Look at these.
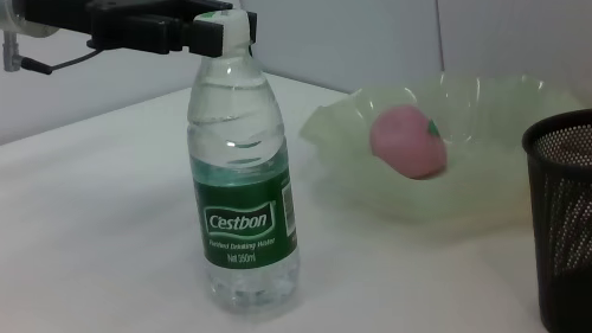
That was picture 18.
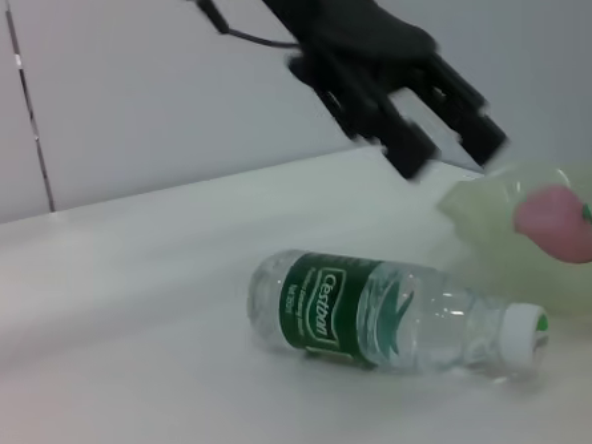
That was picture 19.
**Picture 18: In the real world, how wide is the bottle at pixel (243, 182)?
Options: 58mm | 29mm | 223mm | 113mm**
58mm

